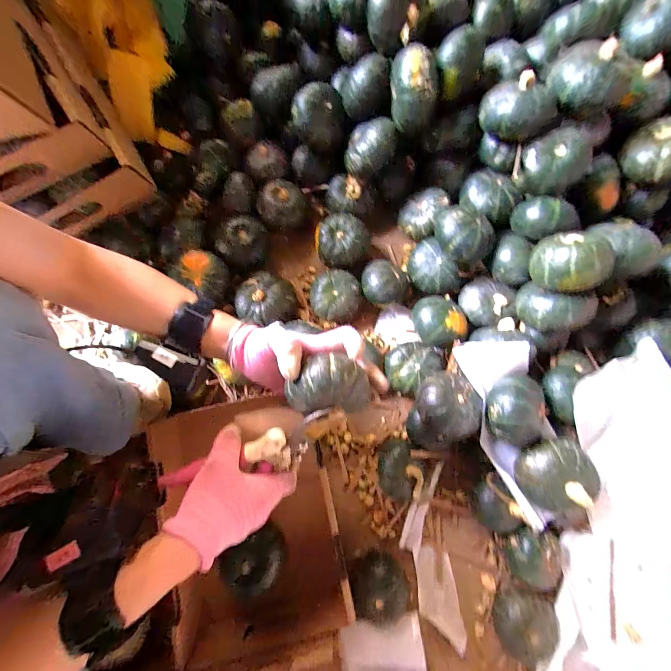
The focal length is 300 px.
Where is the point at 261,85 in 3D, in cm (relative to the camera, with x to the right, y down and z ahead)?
(-11.8, -39.7, 47.2)

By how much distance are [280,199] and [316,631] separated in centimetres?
61.7

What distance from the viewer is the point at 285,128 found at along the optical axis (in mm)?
492

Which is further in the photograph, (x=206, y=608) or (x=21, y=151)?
(x=206, y=608)

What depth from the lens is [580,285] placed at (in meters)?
0.360

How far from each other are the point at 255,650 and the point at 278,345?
1.317 feet

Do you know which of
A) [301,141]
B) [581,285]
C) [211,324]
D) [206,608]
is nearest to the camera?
[211,324]

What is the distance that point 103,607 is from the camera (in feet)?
0.723

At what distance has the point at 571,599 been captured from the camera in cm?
40.7

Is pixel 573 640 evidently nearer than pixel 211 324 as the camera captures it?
No

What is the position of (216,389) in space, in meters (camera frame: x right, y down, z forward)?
(-0.192, 0.088, 0.481)

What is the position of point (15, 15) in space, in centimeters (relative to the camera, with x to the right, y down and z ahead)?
(-32.0, -32.0, 29.7)

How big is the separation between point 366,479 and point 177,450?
11.46 inches

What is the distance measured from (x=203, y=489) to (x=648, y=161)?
2.182ft

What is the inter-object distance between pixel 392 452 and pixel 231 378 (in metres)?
0.268

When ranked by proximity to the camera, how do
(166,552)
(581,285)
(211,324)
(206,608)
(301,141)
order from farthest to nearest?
1. (301,141)
2. (206,608)
3. (581,285)
4. (211,324)
5. (166,552)

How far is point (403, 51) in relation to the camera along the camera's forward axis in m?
0.383

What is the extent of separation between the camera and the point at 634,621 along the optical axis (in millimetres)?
404

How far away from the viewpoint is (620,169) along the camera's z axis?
1.360ft

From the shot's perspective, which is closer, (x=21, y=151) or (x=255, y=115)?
(x=21, y=151)

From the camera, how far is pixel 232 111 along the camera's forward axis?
1.664 feet

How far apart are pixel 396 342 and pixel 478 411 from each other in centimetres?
16.8

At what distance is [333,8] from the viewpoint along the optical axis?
41.8cm
